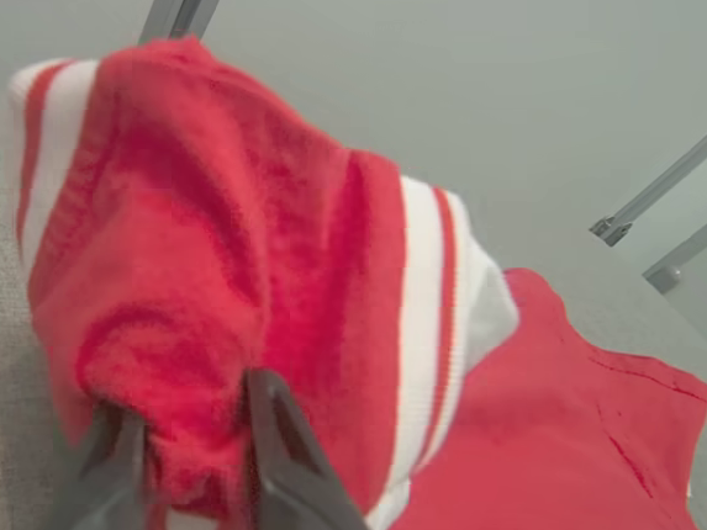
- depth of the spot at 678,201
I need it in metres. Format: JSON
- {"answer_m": 1.248}
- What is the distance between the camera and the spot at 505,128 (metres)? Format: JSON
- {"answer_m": 0.968}
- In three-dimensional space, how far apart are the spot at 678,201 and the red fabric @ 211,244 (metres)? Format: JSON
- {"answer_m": 1.301}
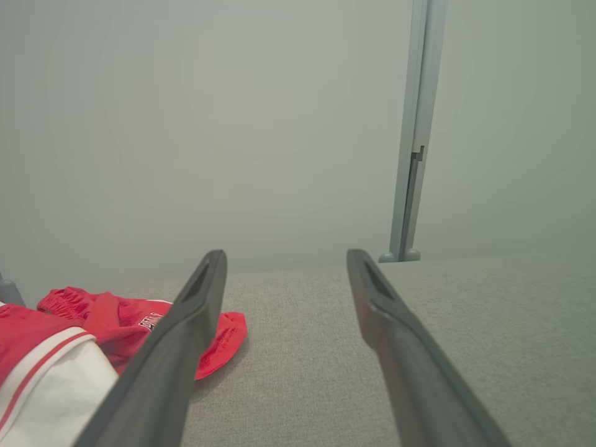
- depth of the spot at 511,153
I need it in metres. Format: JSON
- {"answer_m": 0.723}
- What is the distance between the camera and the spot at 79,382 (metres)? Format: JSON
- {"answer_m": 0.186}
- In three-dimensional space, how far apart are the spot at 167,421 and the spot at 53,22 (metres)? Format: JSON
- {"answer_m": 0.772}
